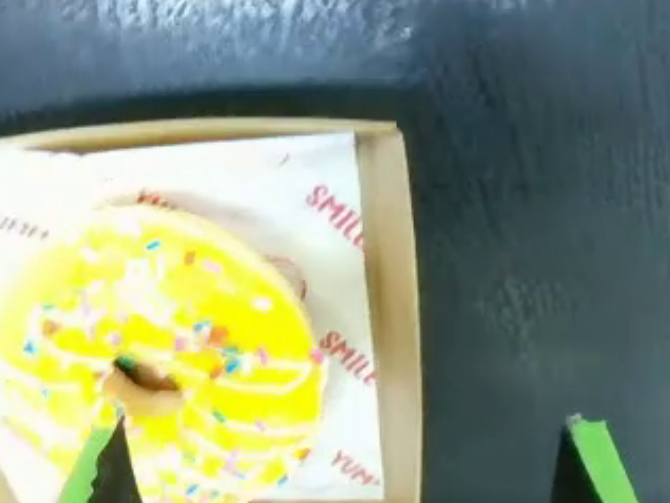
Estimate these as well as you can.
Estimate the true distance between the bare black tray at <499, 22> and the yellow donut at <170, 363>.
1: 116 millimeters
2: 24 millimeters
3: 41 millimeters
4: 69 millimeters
1

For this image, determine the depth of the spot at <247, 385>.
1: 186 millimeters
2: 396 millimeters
1

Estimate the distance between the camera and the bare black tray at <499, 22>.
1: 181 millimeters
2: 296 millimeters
1

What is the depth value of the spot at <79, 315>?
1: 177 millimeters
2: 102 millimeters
1

